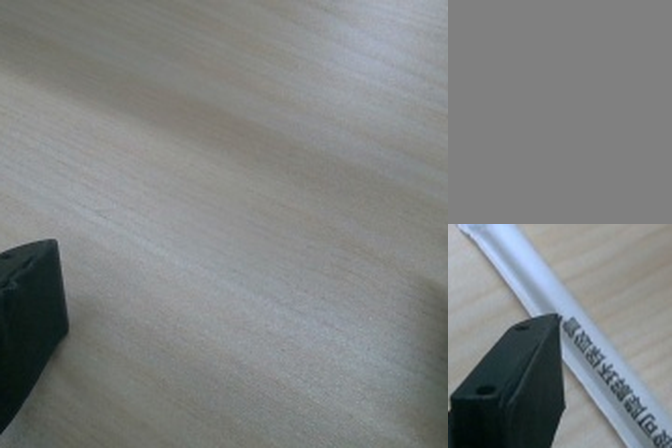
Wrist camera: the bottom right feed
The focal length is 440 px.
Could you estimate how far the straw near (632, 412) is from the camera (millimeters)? 165 millimeters
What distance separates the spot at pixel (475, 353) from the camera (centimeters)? 18.7 centimeters
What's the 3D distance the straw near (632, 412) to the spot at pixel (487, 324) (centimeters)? 7.1 centimeters
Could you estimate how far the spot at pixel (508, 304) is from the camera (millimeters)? 199 millimeters
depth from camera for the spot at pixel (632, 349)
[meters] 0.181 meters
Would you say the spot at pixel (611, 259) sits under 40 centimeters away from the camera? yes
